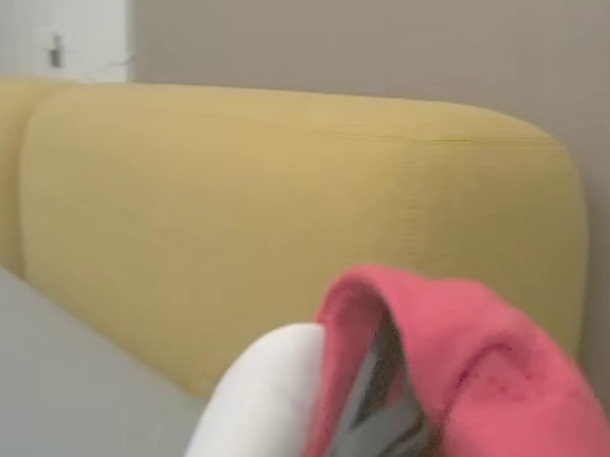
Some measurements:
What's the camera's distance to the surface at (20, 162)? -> 148 centimeters
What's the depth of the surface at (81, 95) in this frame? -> 134 centimeters
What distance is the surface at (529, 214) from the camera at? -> 66 centimeters
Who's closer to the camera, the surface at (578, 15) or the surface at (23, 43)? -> The surface at (578, 15)
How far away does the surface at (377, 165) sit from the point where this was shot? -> 64 centimeters
